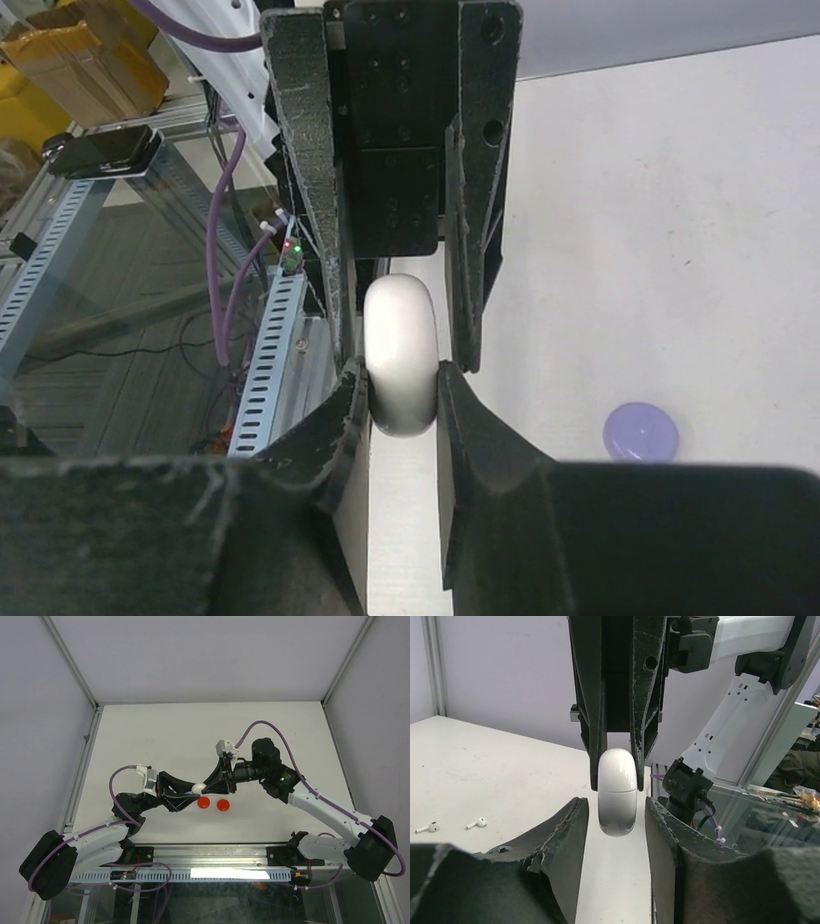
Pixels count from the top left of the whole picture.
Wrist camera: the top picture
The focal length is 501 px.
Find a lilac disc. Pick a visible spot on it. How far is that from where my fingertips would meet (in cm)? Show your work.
Where the fingertips would meet: at (406, 371), depth: about 14.9 cm
Lilac disc: at (640, 432), depth: about 35.6 cm
Ahead = object depth - fingertip depth = 35.6 - 14.9 = 20.7 cm
Right of the fingertips: about 16.5 cm
Down from the fingertips: about 6.9 cm
Distance = sqrt(ahead^2 + right^2 + down^2) = sqrt(20.7^2 + 16.5^2 + 6.9^2) = 27.4 cm
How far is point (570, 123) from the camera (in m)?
0.553
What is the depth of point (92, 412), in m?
0.684
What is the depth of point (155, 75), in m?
0.767
